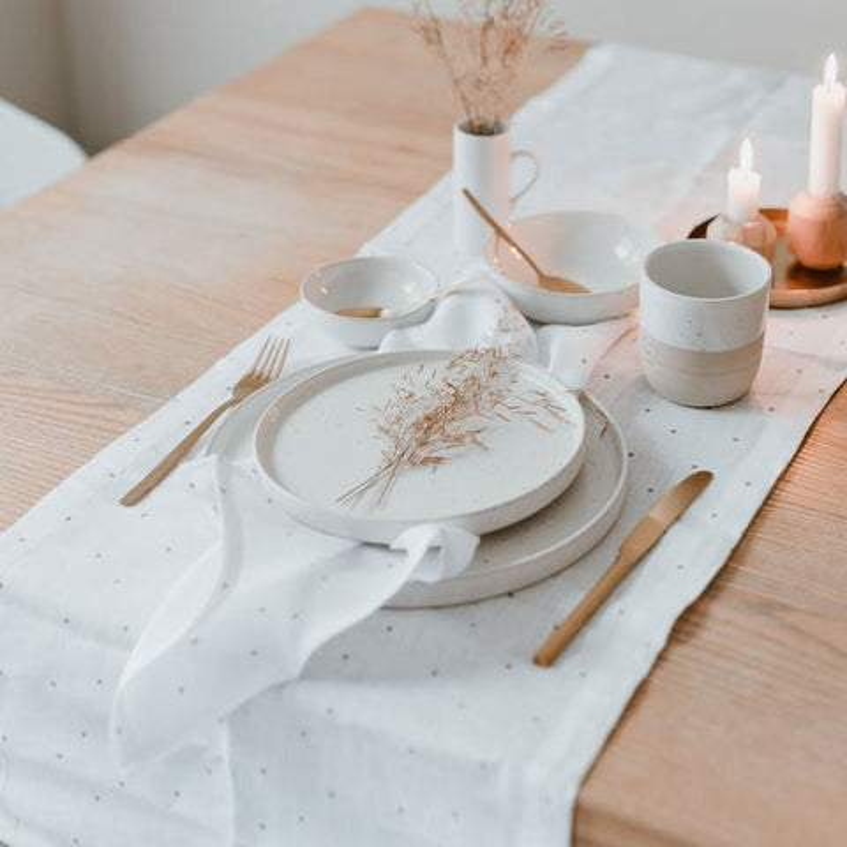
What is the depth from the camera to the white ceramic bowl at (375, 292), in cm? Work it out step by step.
Edges: (300, 294), (437, 294)
Physical span parallel to the image plane: about 12.3 cm
Span in pixels = 437 - 300 = 137 px
Focal length: about 1470 px
Depth = focal length * physical span / span in pixels = 1470 * 12.3 / 137 = 132.0 cm
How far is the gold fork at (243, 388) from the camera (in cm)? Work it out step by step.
Edges: (287, 339), (133, 506)
Physical span parallel to the image plane: about 18.1 cm
Span in pixels = sqrt((287 - 133)^2 + (506 - 339)^2) = 227 px
Depth = focal length * physical span / span in pixels = 1470 * 18.1 / 227 = 117.2 cm
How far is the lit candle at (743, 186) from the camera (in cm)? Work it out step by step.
Edges: (746, 137), (741, 223)
Physical span parallel to the image plane: about 7.6 cm
Span in pixels = sqrt((746 - 741)^2 + (223 - 137)^2) = 86 px
Depth = focal length * physical span / span in pixels = 1470 * 7.6 / 86 = 129.9 cm
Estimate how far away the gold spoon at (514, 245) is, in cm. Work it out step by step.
Edges: (462, 189), (585, 293)
Physical span parallel to the image plane: about 14.6 cm
Span in pixels = sqrt((585 - 462)^2 + (293 - 189)^2) = 161 px
Depth = focal length * physical span / span in pixels = 1470 * 14.6 / 161 = 133.3 cm
